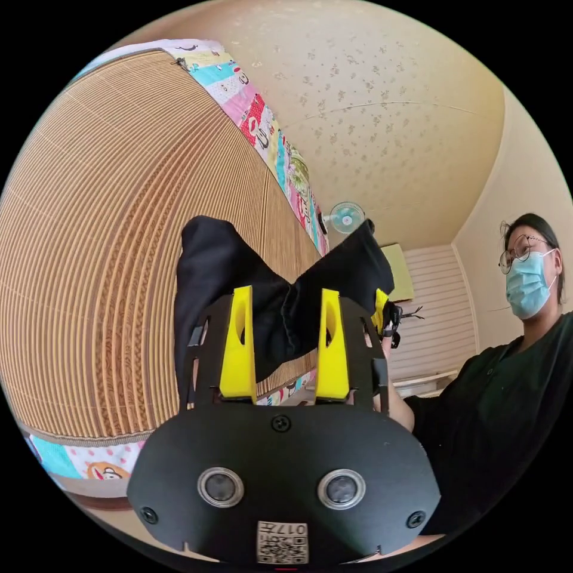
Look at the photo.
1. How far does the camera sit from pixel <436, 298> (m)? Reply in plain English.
Seen from the camera, pixel <436, 298> lies at a depth of 2.252 m.
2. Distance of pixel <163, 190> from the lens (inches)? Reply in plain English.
Relative to the camera, pixel <163, 190> sits at a depth of 7.7 in.
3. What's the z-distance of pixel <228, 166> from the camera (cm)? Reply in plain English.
The distance from the camera to pixel <228, 166> is 36.0 cm.
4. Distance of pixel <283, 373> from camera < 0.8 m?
Yes
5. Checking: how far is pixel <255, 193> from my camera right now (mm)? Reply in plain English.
The distance between the lens and pixel <255, 193> is 487 mm.
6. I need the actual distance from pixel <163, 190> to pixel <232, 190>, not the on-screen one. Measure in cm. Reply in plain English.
Between pixel <163, 190> and pixel <232, 190>, the distance is 21.2 cm.
